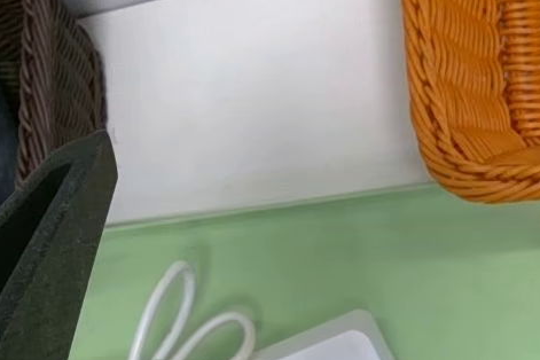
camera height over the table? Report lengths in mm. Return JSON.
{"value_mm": 407}
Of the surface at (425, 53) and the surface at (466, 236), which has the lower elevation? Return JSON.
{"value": "surface at (466, 236)"}
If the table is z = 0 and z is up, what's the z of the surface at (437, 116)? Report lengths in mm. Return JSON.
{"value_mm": 88}
